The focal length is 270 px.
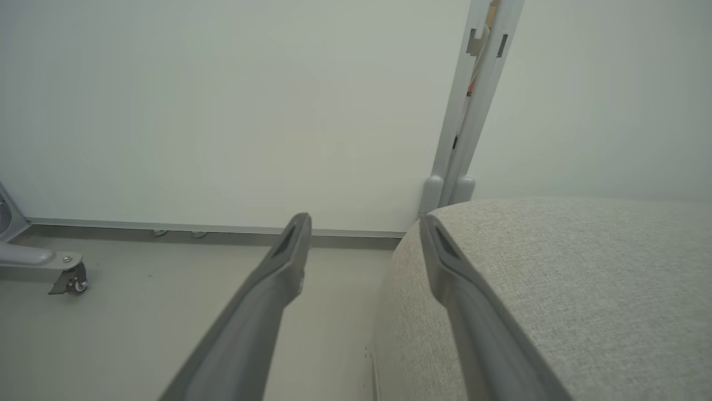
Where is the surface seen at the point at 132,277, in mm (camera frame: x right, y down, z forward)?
(-516, 128, 618)

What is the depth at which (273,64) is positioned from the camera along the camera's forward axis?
456 mm

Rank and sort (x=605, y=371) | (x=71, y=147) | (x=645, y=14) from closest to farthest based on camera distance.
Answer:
(x=605, y=371) → (x=645, y=14) → (x=71, y=147)

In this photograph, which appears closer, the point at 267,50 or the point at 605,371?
the point at 605,371

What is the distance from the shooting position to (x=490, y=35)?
43.8 centimetres

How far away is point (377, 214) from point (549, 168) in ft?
1.192

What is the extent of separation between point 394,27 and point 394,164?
0.749 ft

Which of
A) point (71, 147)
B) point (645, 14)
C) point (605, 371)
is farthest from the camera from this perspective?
point (71, 147)

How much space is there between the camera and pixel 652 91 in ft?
1.546

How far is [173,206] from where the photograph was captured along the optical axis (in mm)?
600

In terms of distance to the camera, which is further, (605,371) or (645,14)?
(645,14)

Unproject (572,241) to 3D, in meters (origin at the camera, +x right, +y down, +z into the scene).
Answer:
(0.193, 0.018, 0.241)

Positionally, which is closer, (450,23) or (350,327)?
(450,23)

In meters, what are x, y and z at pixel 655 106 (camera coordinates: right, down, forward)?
(0.561, -0.218, 0.485)

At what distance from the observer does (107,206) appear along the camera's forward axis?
59.7 centimetres

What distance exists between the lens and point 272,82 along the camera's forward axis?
1.543 feet

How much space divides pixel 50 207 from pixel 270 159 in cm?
53.9

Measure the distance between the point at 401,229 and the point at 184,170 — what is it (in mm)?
477

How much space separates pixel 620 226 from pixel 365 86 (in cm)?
40.4

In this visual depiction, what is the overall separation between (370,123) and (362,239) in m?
0.322

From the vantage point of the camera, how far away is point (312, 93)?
0.481m

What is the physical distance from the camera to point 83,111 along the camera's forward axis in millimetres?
485

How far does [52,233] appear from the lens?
2.298 ft
